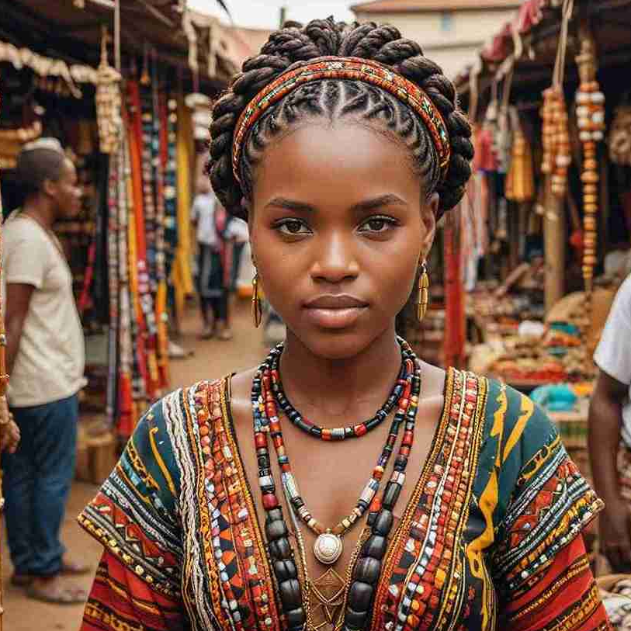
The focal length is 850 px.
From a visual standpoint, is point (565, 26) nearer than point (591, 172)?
Yes

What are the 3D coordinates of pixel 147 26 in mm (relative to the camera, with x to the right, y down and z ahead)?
(-988, -1698, 4954)

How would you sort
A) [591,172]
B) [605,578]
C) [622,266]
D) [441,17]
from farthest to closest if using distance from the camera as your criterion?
[441,17]
[622,266]
[591,172]
[605,578]

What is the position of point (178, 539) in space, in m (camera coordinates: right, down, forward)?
(-0.24, 0.40, 1.51)

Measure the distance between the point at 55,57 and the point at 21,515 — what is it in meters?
2.96

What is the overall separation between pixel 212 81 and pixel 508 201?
3.58 m

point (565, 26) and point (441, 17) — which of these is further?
point (441, 17)

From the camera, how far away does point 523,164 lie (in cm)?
727

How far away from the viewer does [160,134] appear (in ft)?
20.7

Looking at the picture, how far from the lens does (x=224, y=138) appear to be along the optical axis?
1.52 metres

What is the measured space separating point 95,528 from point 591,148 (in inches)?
150

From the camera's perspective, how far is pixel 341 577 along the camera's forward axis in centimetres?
140

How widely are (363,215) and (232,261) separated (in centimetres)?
983

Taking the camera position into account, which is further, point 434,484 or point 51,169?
point 51,169

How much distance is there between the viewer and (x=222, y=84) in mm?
7819

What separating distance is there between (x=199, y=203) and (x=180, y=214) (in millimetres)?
3661

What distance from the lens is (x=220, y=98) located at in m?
1.55

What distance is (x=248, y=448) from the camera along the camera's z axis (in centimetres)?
153

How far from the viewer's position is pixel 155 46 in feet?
18.8

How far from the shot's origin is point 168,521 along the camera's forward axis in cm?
151

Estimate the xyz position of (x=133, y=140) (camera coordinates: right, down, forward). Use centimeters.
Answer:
(-124, -120, 576)

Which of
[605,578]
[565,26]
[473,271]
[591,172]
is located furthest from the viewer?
[473,271]

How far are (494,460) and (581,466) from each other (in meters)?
3.26
